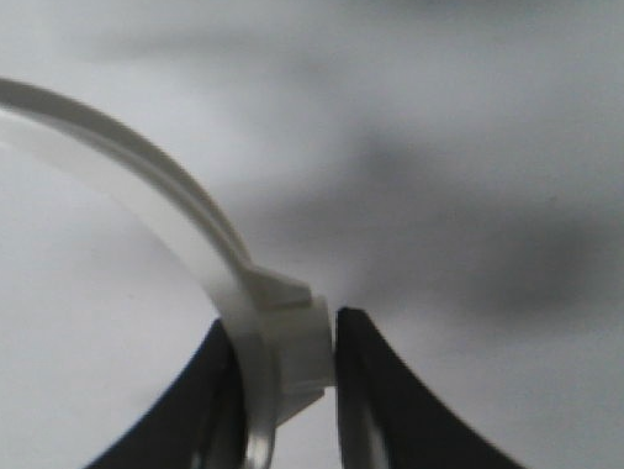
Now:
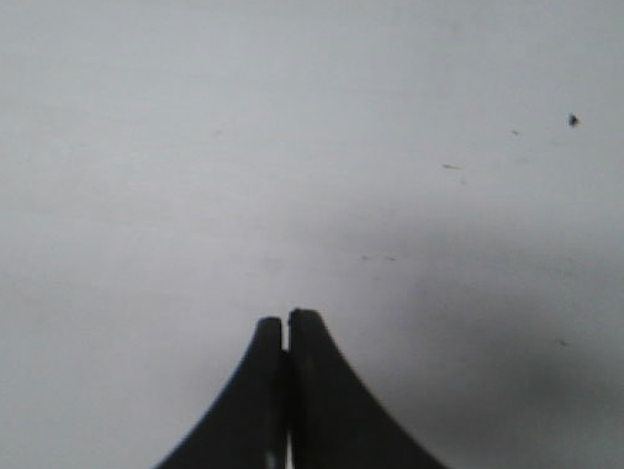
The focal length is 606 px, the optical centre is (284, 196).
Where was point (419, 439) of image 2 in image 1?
on the gripper
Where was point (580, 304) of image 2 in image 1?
out of view
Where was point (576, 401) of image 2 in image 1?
out of view
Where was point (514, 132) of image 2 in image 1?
out of view
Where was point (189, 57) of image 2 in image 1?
[491, 94]
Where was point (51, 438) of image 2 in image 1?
out of view
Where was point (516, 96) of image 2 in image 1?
out of view
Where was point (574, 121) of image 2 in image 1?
out of view
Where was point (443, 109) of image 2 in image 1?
out of view
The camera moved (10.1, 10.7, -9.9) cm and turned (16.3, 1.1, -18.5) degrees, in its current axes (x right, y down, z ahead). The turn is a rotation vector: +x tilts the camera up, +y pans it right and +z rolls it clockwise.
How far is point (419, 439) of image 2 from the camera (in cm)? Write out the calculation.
Match in image 1: it moves with the camera, so can't triangulate
Depth by eye ≈ 27.5 cm
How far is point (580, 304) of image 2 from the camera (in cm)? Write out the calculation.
Match in image 1: out of view, so can't triangulate
Depth by eye ≈ 27.4 cm
